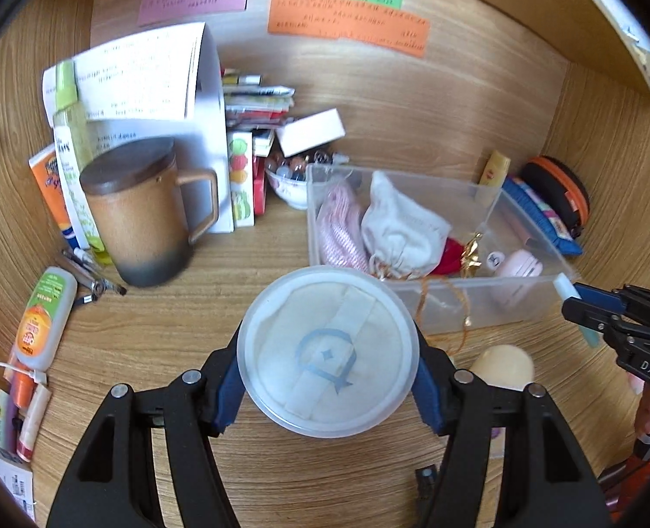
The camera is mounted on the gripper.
From the camera's viewpoint, the farther of the spot at pixel (215, 249) and the spot at pixel (400, 416) is the spot at pixel (215, 249).
Straight-line distance, the spot at pixel (249, 342) to the spot at pixel (210, 394): 2.4 centimeters.
The distance between the camera and the spot at pixel (210, 394) comes out to 7.0 centimeters.
Measured from the camera, the spot at pixel (192, 276) is 23.0 centimeters away.
Looking through the camera, the spot at pixel (143, 129) is about 18.0 centimeters away.
